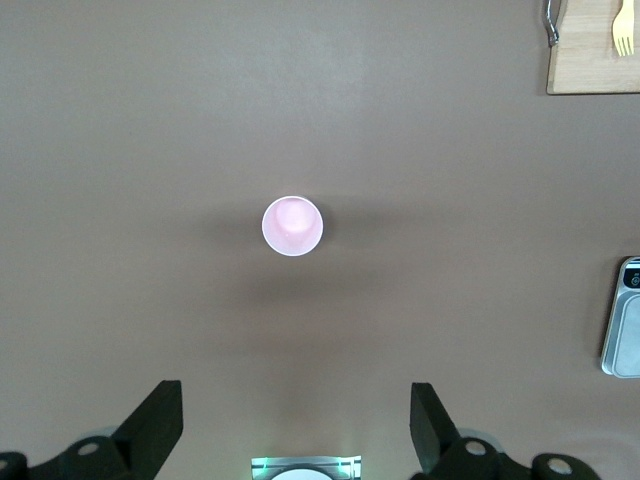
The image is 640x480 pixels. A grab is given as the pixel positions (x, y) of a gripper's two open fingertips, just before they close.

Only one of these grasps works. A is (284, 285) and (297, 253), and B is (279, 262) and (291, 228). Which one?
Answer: B

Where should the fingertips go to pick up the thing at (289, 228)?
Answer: [[262, 217], [325, 229]]

